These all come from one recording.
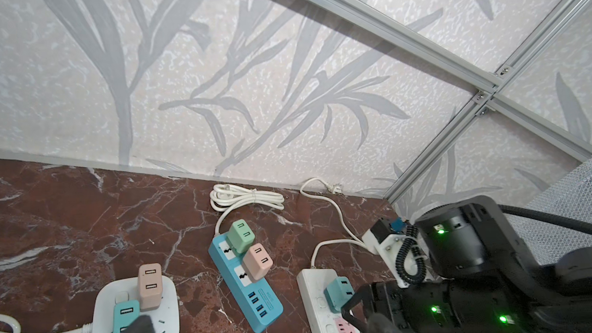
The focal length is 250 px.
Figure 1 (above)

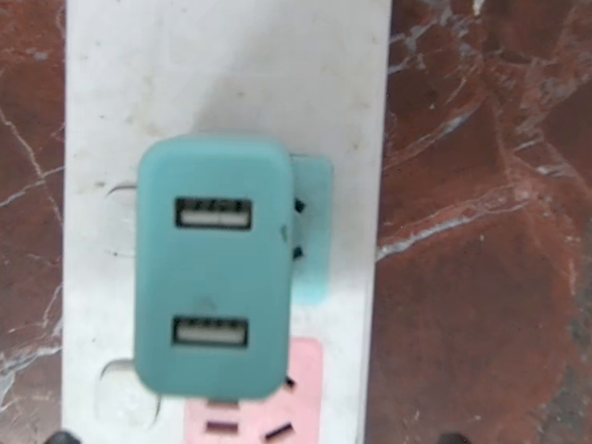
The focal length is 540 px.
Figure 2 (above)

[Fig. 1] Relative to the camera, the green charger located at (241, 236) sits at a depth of 40 cm.
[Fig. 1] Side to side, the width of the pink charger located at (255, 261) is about 5 cm.
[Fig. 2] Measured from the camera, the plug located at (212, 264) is 9 cm away.
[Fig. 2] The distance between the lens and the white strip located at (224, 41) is 13 cm.
